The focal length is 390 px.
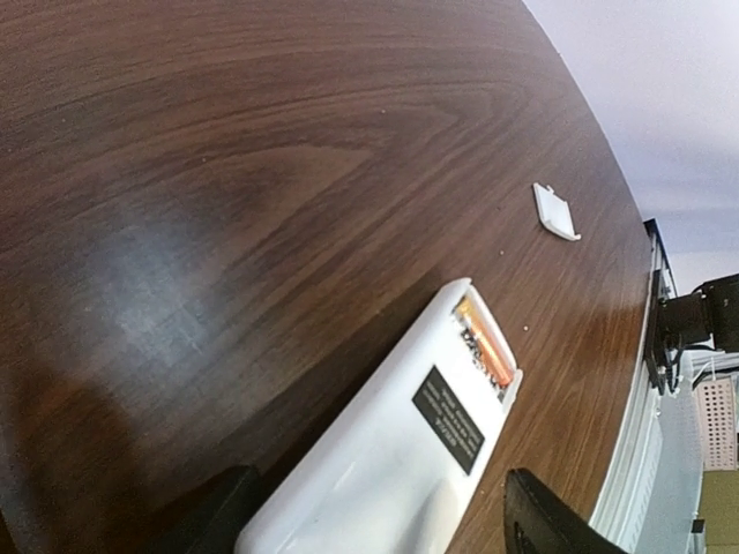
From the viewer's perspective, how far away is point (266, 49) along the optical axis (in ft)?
0.437

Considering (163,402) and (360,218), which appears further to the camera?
(360,218)

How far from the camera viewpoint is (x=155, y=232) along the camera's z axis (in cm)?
9.5

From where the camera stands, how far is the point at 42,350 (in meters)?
0.070

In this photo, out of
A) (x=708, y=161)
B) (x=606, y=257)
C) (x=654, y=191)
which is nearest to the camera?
(x=606, y=257)

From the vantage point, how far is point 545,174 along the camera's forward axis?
0.877 ft

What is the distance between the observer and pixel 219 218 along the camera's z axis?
0.357ft

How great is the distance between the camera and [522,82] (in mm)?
298

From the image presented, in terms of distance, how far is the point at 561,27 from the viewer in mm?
435

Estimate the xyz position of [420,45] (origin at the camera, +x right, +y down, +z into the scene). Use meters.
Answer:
(0.026, -0.149, 0.206)

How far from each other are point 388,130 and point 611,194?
13.90 inches

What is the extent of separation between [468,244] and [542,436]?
111 mm

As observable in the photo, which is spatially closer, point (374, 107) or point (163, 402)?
point (163, 402)

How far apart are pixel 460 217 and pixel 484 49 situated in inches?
7.44

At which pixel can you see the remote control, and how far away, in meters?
[393, 463], 0.098 meters

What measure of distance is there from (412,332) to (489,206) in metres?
0.106

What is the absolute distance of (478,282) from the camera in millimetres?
179

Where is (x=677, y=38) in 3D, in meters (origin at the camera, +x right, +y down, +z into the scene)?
(0.424, -0.355, 0.360)
